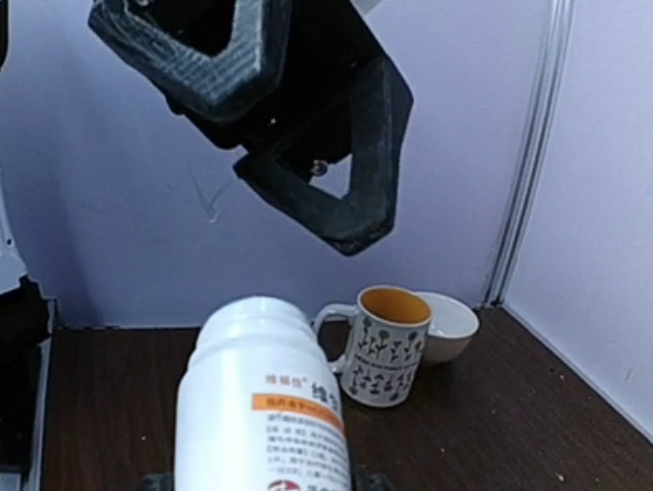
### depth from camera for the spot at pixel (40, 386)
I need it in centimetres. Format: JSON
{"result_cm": 55.3}

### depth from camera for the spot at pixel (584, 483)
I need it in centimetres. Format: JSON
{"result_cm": 55.2}

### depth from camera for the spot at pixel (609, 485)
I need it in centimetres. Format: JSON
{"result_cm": 55.3}

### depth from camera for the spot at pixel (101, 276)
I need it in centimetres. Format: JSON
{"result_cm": 70.6}

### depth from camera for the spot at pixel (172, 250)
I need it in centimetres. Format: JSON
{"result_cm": 72.9}

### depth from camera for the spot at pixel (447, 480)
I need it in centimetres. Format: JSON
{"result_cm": 54.3}

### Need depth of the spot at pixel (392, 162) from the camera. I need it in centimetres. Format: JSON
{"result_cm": 15.4}

